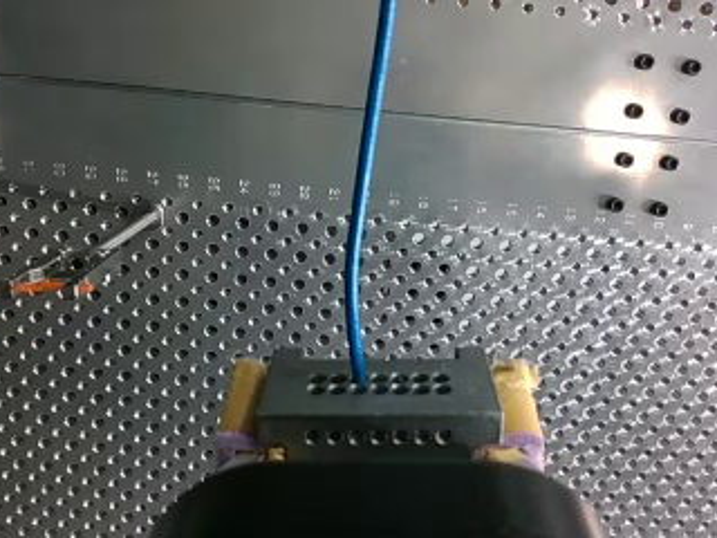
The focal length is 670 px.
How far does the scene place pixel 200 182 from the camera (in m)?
0.449

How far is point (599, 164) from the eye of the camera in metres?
0.443

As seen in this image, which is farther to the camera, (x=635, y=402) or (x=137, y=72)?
(x=635, y=402)

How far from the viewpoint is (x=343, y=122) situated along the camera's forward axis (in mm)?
437

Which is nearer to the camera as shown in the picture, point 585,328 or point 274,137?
point 274,137

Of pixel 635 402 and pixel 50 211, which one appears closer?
pixel 50 211

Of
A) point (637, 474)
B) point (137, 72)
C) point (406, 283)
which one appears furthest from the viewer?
point (637, 474)

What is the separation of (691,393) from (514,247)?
0.176m

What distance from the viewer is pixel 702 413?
0.494 meters

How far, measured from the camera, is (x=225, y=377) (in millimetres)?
489

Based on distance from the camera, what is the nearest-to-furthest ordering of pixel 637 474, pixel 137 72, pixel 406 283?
pixel 137 72 → pixel 406 283 → pixel 637 474

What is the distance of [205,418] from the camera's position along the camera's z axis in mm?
498

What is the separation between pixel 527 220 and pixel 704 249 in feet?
0.407

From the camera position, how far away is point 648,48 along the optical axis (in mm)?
423

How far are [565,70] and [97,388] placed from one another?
0.388 m

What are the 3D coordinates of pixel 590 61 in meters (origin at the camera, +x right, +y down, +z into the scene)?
(0.145, -0.130, 0.425)

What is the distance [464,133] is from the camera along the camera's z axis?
0.439m

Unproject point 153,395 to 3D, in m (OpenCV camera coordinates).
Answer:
(-0.149, 0.092, 0.493)

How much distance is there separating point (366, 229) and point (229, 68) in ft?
0.440

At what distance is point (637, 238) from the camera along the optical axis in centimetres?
45.8

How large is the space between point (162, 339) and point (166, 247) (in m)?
0.068

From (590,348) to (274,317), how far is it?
22.8 centimetres

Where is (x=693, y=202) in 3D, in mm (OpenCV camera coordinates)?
(224, -44, 450)
